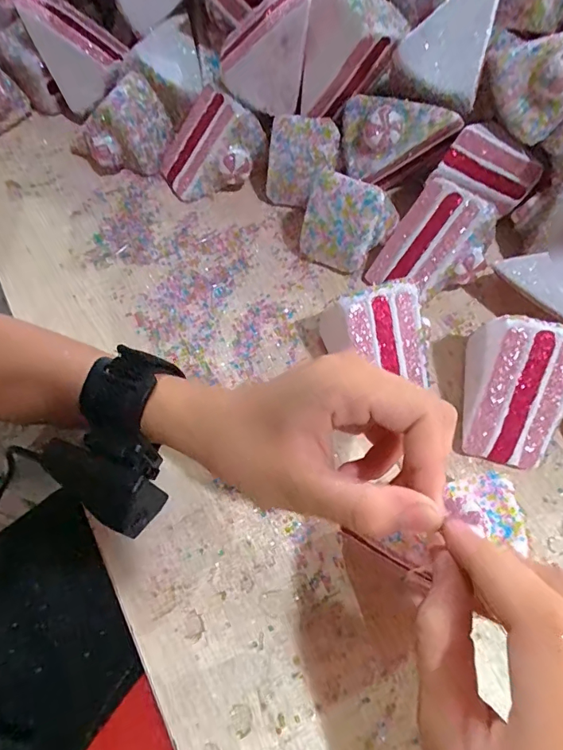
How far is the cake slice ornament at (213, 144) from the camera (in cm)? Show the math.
Opposite edges: (245, 108), (181, 201)
Real size: about 9.5 cm
Apparent size = sqrt((245 - 181)^2 + (201 - 108)^2) = 113 px
Focal length: about 450 px
Depth = focal length * real size / apparent size = 450 * 9.5 / 113 = 37.8 cm
